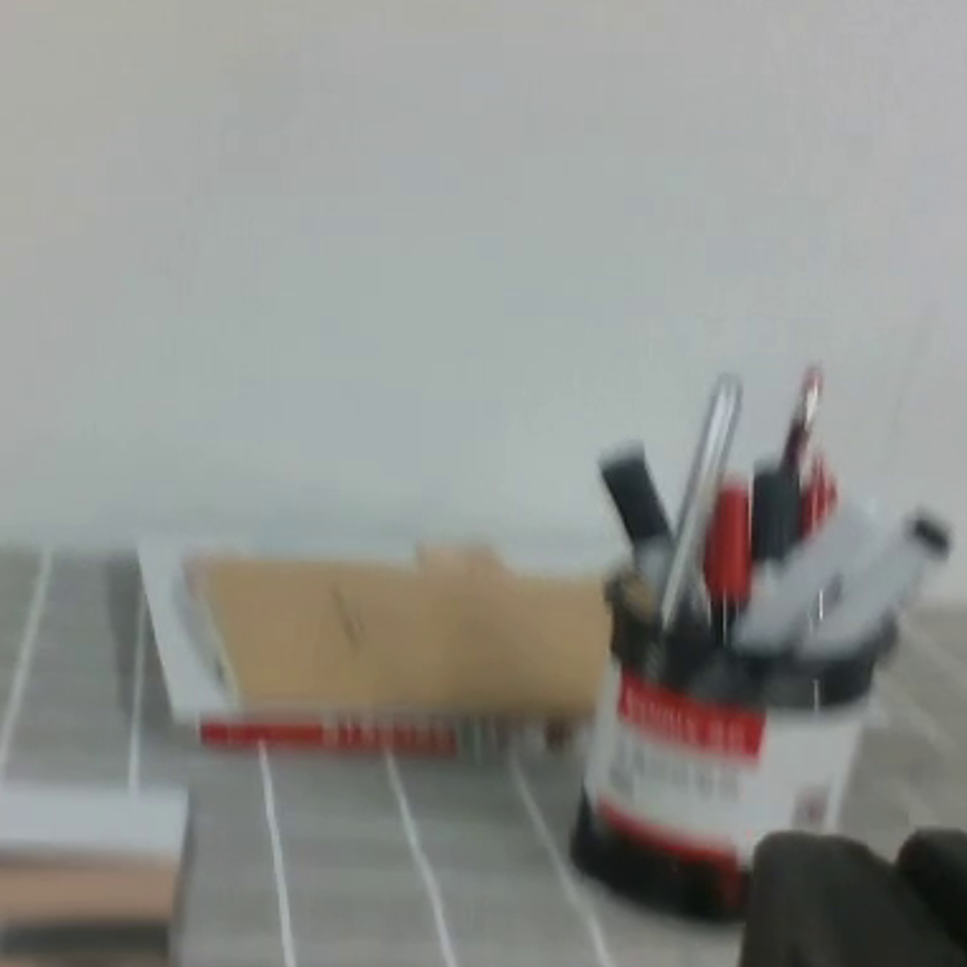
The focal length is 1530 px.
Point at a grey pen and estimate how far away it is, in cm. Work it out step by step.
Location: (724, 397)
Endpoints: (671, 625), (731, 376)
Apparent size = √((731 − 671)² + (625 − 376)²) = 256 px
Physical size ≈ 8.3 cm
Depth = focal length × physical size ÷ apparent size = 1530 × 8.3 ÷ 256 = 49.6 cm
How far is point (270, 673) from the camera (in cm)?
58.1
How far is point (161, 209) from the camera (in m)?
0.714
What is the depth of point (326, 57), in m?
0.689
